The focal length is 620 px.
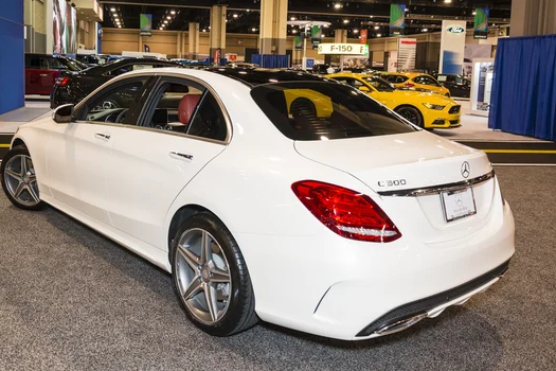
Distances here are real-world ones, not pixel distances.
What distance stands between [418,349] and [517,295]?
1237mm

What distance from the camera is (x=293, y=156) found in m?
3.09

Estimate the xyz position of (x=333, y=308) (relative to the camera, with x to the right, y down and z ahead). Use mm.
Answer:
(249, 558, 2779)

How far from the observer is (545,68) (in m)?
14.7

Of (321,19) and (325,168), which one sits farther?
(321,19)

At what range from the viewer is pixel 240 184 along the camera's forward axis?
3138 mm

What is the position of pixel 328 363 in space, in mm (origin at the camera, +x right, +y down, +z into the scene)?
(266, 930, 3222)

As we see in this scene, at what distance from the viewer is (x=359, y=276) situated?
8.89 ft

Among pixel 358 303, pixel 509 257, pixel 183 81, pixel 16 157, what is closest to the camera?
pixel 358 303

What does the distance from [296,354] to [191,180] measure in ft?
3.66

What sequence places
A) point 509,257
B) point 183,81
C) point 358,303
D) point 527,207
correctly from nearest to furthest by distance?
1. point 358,303
2. point 509,257
3. point 183,81
4. point 527,207

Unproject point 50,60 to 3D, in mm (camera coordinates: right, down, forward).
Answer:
(-8137, -4446, 21869)

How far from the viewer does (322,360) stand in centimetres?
324

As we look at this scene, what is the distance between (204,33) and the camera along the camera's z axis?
253 feet

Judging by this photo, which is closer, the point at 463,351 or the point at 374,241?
the point at 374,241

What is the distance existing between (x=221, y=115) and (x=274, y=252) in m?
1.03

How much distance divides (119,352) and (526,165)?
8.76 meters

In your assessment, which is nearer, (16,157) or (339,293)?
(339,293)

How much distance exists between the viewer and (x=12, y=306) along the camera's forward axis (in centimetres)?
376

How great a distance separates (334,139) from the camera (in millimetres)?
3388

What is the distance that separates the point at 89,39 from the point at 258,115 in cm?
5596

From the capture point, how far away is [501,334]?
3642 millimetres

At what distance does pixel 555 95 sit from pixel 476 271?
503 inches
